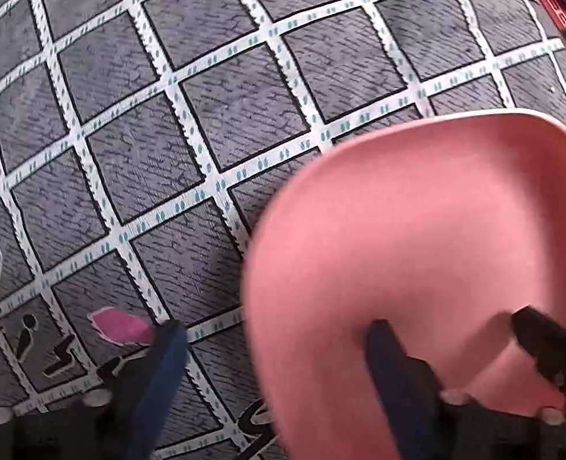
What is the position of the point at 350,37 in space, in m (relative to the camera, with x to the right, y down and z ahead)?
(0.030, -0.086, 0.142)

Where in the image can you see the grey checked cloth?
(170, 86)

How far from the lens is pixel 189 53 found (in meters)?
0.14

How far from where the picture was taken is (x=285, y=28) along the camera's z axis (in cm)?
14.0

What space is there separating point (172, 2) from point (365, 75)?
9.5 cm

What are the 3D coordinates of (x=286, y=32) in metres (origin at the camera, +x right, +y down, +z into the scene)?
(0.002, -0.087, 0.140)

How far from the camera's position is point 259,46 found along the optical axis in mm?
140

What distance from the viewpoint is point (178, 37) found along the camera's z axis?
5.37 inches

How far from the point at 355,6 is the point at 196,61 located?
0.258ft

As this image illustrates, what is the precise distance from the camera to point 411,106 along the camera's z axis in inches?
5.73

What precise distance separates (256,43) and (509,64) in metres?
0.13

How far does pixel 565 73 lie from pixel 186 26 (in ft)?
0.69

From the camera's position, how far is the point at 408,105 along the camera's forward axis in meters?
0.15

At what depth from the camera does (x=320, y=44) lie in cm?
14.1

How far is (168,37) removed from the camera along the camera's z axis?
13.6 cm
